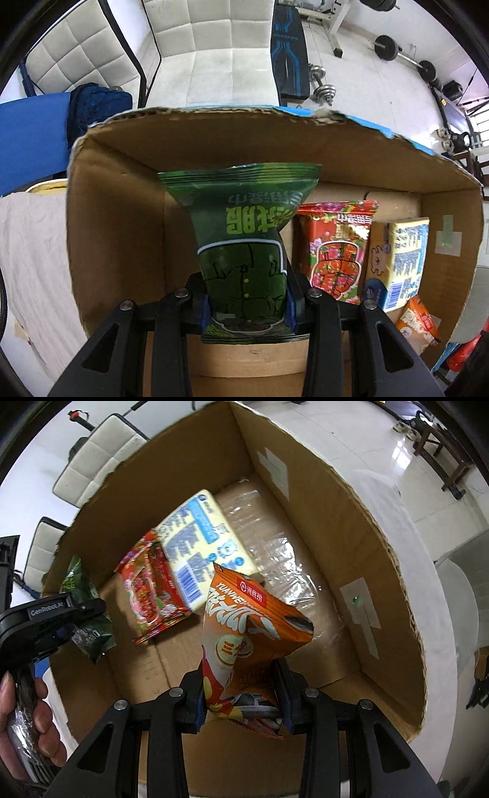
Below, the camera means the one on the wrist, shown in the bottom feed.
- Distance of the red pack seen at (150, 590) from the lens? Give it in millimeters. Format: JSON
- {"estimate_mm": 188}
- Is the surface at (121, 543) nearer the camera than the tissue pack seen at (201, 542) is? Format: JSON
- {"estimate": false}
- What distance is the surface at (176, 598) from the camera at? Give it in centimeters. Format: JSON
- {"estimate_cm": 18.5}
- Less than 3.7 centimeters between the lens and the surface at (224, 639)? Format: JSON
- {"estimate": false}
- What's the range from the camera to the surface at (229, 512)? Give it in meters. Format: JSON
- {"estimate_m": 0.189}
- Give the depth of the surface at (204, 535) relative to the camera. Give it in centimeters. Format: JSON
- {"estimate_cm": 14.6}
